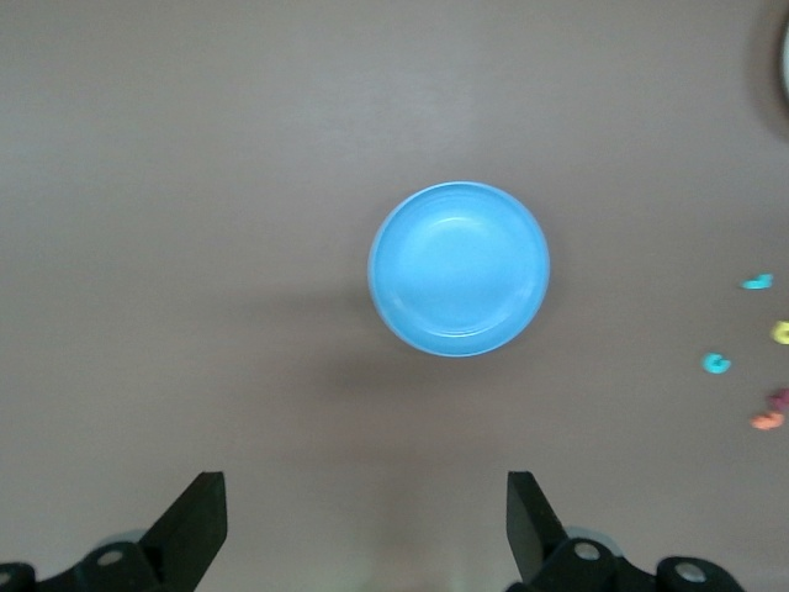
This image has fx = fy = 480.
Input: Please say distance from gripper finger tip until the blue plate at (459,268).
Output: 0.406 metres
